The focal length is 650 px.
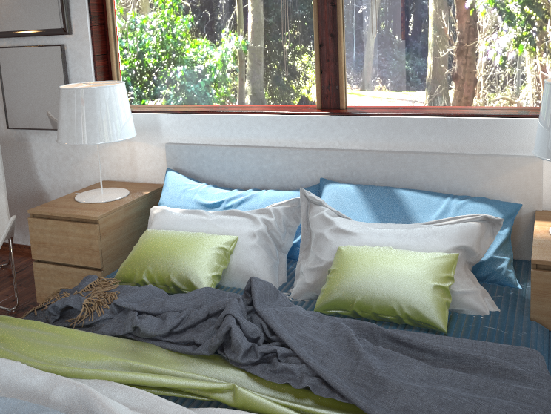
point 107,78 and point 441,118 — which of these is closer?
point 441,118

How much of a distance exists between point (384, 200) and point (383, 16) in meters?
0.88

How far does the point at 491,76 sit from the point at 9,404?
90.7 inches

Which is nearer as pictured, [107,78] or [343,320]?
[343,320]

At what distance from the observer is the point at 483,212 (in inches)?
108

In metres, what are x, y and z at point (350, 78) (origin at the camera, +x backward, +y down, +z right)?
(-3.15, -0.63, 0.37)

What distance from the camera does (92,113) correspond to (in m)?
3.08

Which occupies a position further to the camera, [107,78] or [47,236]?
[107,78]

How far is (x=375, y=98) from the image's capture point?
314 cm

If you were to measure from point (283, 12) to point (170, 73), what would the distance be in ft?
2.48

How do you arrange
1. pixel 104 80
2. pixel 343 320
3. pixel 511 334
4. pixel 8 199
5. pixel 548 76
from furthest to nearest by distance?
1. pixel 8 199
2. pixel 104 80
3. pixel 548 76
4. pixel 511 334
5. pixel 343 320

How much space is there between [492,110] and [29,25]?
2587 mm

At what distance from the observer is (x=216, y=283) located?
2.63m

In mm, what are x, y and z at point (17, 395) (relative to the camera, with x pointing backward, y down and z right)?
(-1959, 546, -757)

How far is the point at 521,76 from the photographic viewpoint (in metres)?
2.85

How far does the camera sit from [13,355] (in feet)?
6.76

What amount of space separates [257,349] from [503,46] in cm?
179

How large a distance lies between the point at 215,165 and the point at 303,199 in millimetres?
752

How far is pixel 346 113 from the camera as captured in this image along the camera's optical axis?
3.09 m

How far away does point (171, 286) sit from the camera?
2637mm

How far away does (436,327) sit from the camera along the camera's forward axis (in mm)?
2257

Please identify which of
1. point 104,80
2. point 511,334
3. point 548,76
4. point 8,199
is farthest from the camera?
point 8,199

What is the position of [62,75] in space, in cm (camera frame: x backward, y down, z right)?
(-361, -75, -122)
